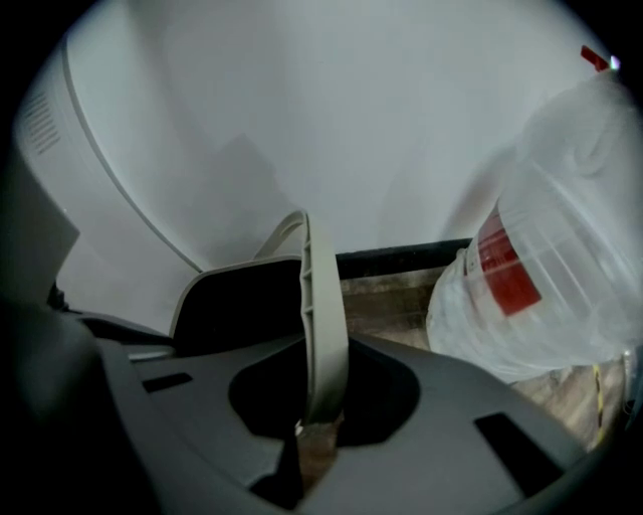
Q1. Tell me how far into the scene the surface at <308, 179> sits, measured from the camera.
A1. Roughly 0.194 m.

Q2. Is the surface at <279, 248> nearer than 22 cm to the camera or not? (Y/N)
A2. N.

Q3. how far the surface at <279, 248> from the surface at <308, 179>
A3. Roughly 0.151 m.

